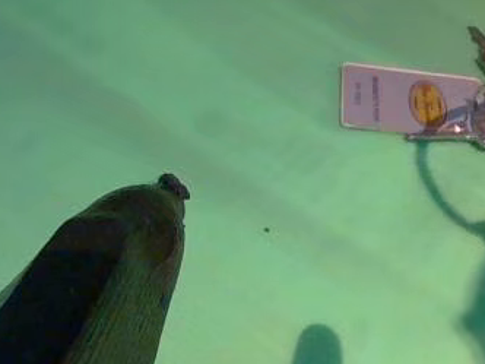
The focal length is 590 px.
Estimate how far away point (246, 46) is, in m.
0.347
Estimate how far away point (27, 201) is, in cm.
25.4
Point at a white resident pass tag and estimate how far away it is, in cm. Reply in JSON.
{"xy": [392, 100], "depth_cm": 33.0}
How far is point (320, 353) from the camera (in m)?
0.227
